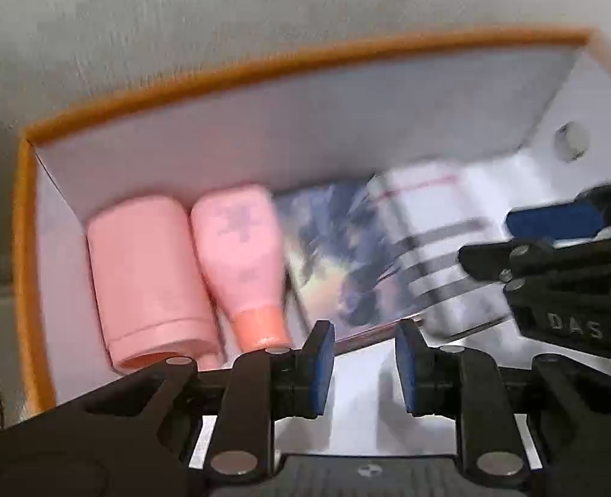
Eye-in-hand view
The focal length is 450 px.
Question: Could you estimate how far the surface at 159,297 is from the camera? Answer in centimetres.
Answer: around 18.8 cm

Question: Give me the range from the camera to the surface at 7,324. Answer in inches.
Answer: around 8.7 in

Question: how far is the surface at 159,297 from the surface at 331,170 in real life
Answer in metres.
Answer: around 0.112 m

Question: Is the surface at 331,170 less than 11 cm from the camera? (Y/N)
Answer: N

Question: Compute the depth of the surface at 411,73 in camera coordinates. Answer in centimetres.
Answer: around 19.6 cm

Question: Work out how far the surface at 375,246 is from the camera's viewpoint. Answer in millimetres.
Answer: around 237 mm

